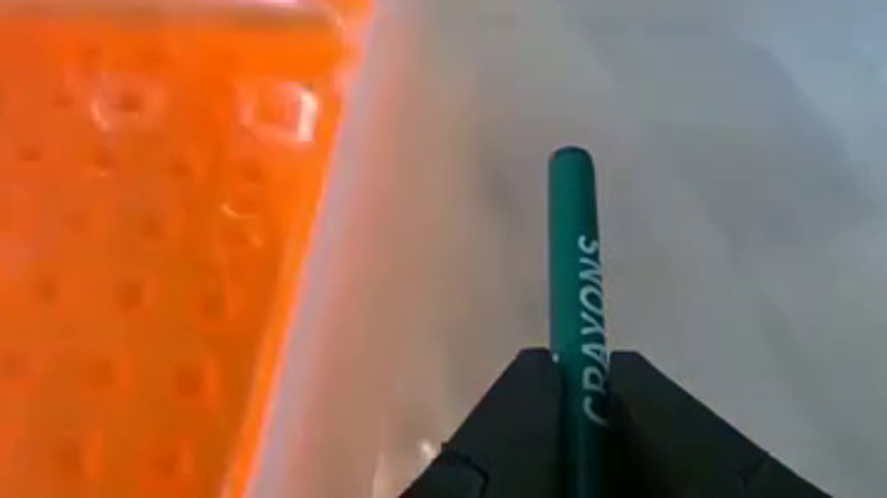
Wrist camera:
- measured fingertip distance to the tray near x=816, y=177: 11 cm
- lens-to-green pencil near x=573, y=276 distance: 11 cm
